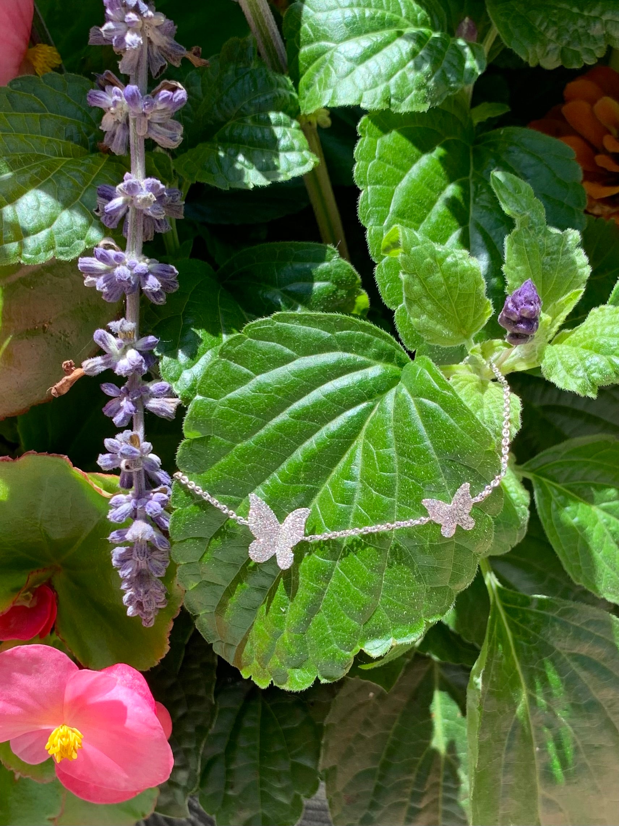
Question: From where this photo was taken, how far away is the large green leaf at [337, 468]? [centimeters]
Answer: Approx. 18.0 centimeters

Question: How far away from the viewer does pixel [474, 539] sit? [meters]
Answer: Approx. 0.175 meters

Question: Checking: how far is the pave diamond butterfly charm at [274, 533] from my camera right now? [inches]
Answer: Approx. 6.9 inches

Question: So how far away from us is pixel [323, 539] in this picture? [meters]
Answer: Approx. 0.176 meters

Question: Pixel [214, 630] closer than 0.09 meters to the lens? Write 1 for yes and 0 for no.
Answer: 0

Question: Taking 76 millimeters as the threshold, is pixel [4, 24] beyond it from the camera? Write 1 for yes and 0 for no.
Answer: 1

